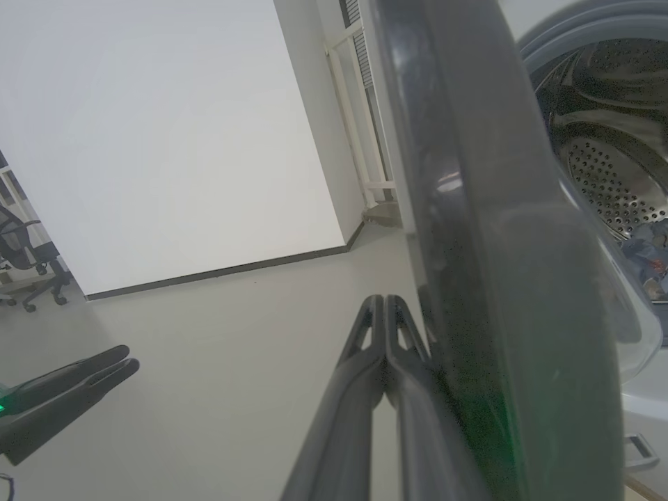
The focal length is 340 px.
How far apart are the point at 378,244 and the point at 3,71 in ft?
6.55

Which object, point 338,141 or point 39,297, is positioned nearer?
point 338,141

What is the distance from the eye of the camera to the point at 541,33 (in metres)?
0.28

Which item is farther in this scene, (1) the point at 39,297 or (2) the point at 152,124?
(1) the point at 39,297

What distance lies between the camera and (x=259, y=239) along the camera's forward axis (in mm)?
1826

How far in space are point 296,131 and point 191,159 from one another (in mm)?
539

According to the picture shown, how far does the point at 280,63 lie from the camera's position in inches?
57.38

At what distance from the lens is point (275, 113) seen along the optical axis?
1.55 metres

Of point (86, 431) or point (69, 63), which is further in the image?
point (69, 63)

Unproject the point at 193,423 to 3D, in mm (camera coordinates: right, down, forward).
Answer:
(-360, 445, 900)

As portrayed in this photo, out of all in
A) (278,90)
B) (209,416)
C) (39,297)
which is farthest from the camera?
(39,297)

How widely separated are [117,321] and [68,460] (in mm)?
1028

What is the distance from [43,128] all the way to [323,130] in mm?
1391

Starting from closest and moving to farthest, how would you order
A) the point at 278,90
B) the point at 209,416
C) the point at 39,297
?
the point at 209,416
the point at 278,90
the point at 39,297

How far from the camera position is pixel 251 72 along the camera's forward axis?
1.49 metres

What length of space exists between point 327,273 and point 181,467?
97.5cm

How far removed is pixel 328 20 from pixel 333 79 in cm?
26.6

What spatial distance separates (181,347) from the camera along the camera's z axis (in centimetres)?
133.4

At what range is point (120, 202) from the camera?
6.147 ft

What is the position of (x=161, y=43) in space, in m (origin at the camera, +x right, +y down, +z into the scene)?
(-0.742, -0.894, 1.516)

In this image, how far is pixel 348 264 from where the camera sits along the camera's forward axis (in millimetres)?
1678

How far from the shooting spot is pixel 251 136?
5.266 ft

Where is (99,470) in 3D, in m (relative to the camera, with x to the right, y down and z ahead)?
(-0.552, 0.519, 0.832)
